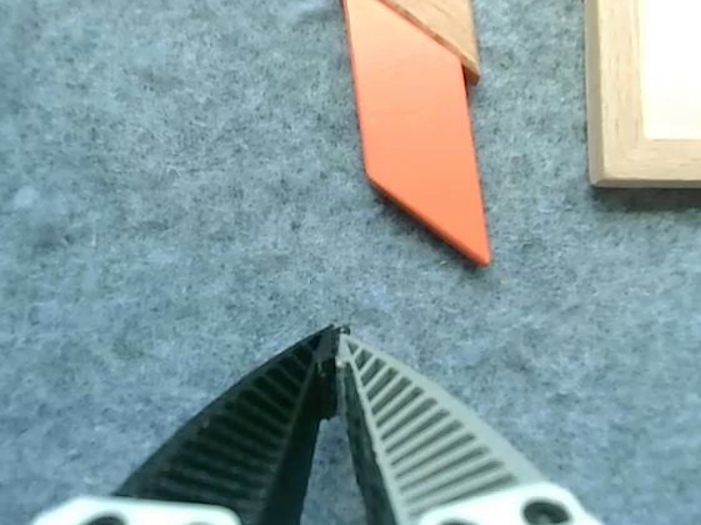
**Say the depth of the orange parallelogram at (419,119). Use centimetres.**
Roughly 12.7 centimeters

**Does the gap between the lens and the spot at pixel (640,385) exceed 7.7 centimeters? Write 1 for yes and 0 for no.**
1

**Distance of the spot at pixel (53,65) from the lens? Use centimetres.**
Roughly 14.1 centimeters

**I want to know how far the spot at pixel (276,175) is from the camera. Use centimetres.**
Roughly 13.8 centimeters

**Tell me how far into the scene the spot at pixel (486,419) sits, measured from the camera. Use centimetres.**
Roughly 13.2 centimeters

**How distant is the spot at pixel (53,65) from the spot at pixel (486,419)? Use centimetres.**
Roughly 13.5 centimeters

**distance camera the spot at pixel (455,188)
Use centimetres.**
Roughly 12.6 centimeters

